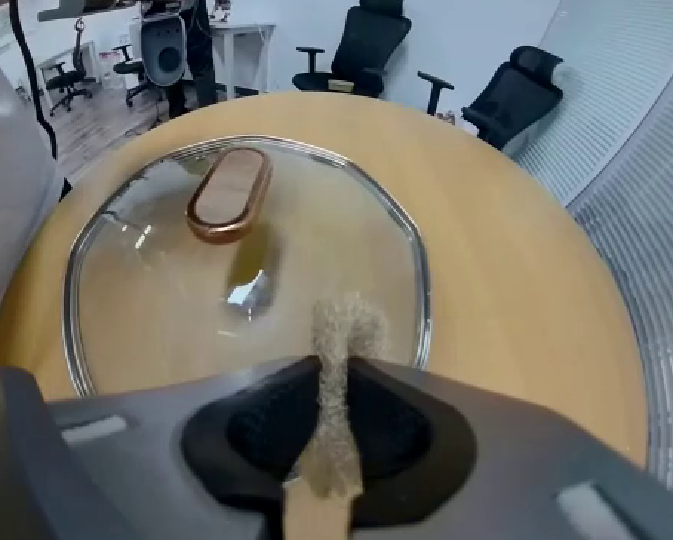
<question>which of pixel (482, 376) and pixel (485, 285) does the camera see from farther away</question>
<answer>pixel (485, 285)</answer>
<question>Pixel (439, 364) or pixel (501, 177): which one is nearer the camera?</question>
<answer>pixel (439, 364)</answer>
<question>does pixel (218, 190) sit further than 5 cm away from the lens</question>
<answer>yes</answer>
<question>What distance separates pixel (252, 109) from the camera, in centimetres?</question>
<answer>29.7 cm</answer>
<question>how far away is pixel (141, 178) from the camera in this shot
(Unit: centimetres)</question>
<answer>18.1 cm</answer>
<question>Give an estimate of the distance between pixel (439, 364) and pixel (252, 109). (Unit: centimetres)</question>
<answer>42.2 cm</answer>
